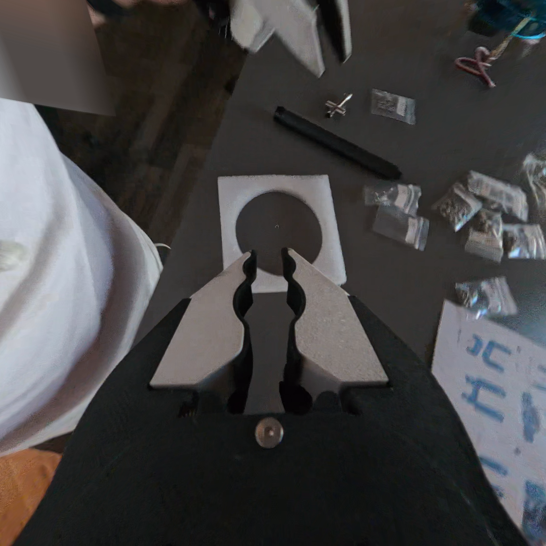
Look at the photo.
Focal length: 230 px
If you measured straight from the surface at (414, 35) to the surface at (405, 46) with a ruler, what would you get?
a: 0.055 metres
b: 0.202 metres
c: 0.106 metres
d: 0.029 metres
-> d
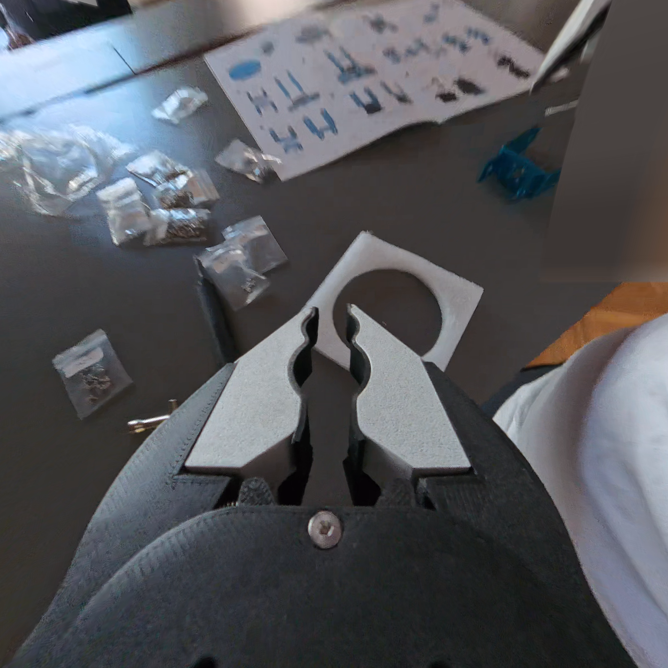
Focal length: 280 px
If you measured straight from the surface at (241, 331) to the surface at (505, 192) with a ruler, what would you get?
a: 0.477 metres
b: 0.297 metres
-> b
